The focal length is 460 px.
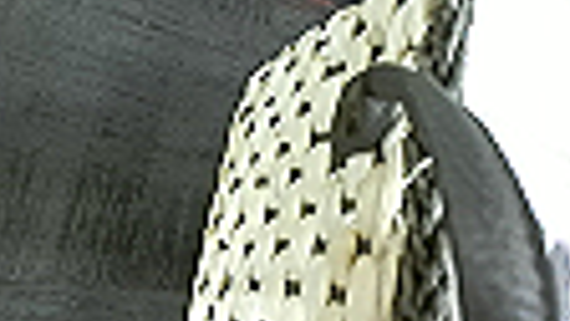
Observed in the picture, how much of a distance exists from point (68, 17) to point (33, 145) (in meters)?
0.194

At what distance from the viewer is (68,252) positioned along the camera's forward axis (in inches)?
25.90

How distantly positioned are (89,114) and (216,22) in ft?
0.863

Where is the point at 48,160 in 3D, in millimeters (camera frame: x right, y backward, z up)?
(-326, -661, 0)

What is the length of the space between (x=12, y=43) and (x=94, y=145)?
17.1cm

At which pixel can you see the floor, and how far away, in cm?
[38, 135], 65.9 cm

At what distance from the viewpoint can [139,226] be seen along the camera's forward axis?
70.3cm

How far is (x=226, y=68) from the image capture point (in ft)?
2.623

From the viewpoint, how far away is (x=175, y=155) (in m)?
0.741

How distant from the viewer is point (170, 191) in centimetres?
73.0

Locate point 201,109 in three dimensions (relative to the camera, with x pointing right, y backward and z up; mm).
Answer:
(-137, -770, 84)

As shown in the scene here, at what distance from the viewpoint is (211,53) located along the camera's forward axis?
2.593ft

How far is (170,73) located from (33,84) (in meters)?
0.191

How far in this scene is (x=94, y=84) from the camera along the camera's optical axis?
2.297ft

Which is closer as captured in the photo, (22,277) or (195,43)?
(22,277)

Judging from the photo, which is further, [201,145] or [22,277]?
[201,145]

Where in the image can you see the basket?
(323, 231)

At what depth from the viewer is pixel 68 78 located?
2.251 ft
